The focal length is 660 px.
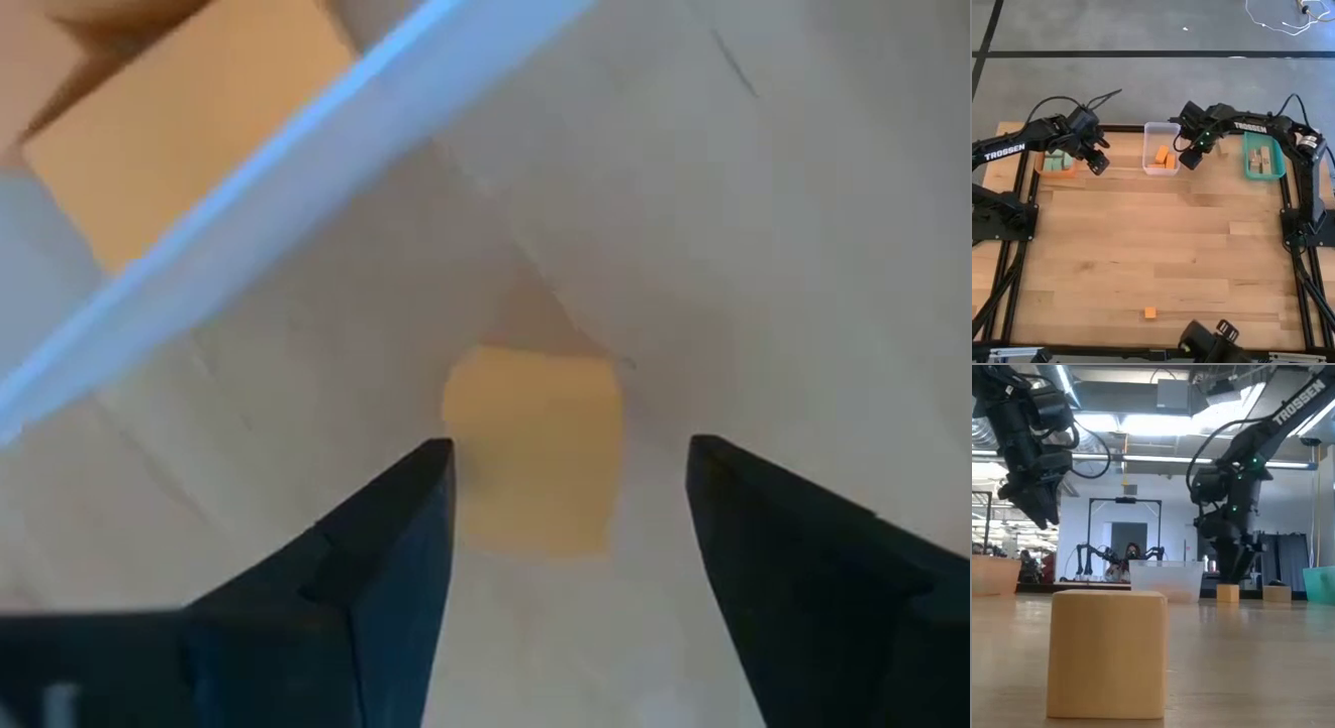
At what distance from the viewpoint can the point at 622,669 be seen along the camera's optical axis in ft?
0.503

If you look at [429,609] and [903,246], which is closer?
[429,609]

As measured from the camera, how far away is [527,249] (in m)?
0.134

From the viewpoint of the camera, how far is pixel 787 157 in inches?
4.88

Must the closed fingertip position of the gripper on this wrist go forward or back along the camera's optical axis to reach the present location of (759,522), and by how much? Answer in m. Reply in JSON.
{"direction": "back", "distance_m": 0.029}

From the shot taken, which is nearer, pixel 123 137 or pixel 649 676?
pixel 123 137

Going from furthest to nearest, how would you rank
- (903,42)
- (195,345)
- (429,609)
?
1. (195,345)
2. (903,42)
3. (429,609)

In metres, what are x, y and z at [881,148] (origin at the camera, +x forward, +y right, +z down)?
(0.121, 0.076, -0.041)

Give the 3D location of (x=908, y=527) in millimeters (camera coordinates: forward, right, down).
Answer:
(137, 92, 35)

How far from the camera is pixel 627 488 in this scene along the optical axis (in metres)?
0.143

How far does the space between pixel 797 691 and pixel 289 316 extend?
0.115 meters

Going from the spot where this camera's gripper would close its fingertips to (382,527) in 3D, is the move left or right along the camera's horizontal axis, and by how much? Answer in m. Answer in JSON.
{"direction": "left", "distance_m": 0.027}

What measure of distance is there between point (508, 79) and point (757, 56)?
4.7 centimetres

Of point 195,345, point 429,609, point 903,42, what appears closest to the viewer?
point 429,609

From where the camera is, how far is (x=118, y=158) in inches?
4.92

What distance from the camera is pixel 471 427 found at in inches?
4.88

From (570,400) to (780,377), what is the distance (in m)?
0.047

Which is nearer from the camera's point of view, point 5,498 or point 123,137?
point 123,137

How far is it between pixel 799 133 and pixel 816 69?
12 mm

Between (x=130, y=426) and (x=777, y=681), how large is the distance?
0.142 m

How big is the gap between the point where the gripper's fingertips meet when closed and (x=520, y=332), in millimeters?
40

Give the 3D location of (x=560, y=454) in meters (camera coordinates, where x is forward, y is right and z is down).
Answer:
(0.123, 0.014, 0.017)

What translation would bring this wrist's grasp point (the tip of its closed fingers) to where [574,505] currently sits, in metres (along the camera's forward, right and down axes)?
(0.017, 0.002, 0.008)

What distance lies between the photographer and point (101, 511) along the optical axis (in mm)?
160

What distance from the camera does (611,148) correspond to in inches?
5.03

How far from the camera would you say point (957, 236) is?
123 millimetres

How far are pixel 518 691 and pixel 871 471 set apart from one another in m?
0.096
